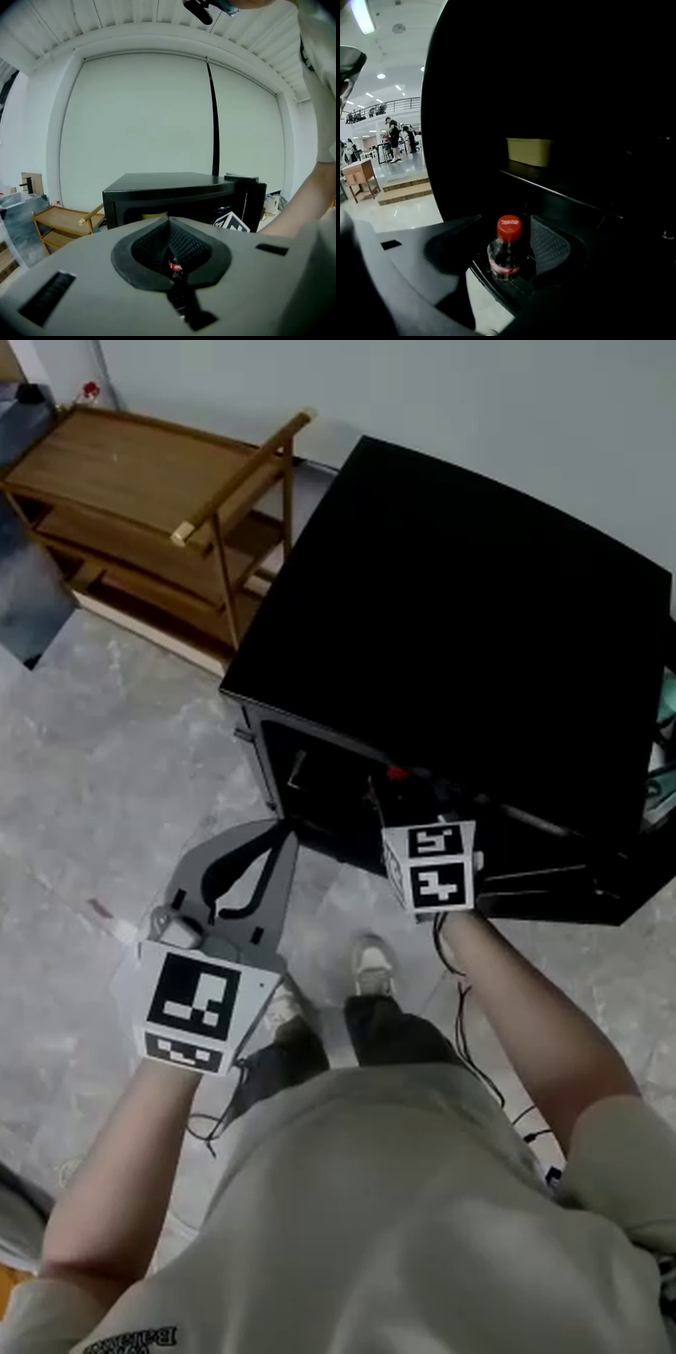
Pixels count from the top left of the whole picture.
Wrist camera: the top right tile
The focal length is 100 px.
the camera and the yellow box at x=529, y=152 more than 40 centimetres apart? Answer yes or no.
no
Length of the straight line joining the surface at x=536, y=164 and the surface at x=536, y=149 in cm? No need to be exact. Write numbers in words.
three centimetres
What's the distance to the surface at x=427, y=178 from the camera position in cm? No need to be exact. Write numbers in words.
one hundred sixty-six centimetres
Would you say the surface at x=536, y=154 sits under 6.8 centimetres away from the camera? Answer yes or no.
no
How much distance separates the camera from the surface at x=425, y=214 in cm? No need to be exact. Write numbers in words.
one hundred four centimetres
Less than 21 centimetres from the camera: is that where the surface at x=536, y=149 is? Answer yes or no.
yes
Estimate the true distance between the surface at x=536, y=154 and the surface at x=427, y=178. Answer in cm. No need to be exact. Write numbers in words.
two hundred twenty-five centimetres
